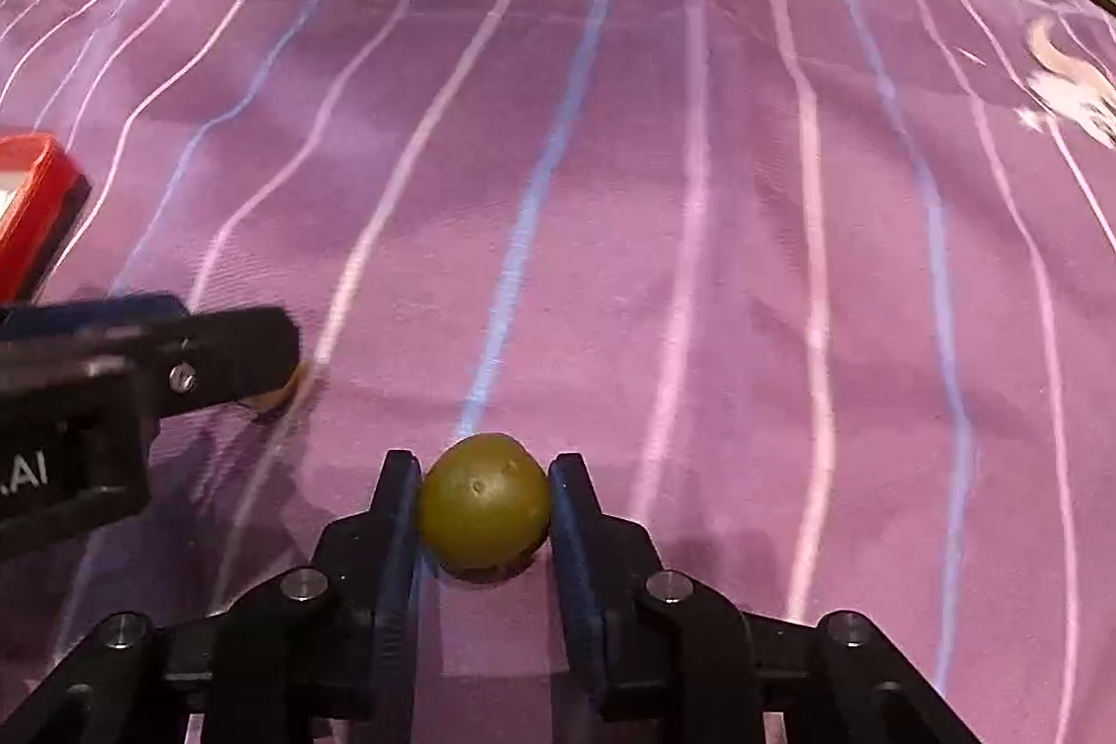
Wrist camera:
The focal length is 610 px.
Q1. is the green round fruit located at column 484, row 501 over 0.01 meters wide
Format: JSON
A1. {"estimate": true}

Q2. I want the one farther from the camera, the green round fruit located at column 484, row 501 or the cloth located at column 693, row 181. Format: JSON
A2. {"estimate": "cloth"}

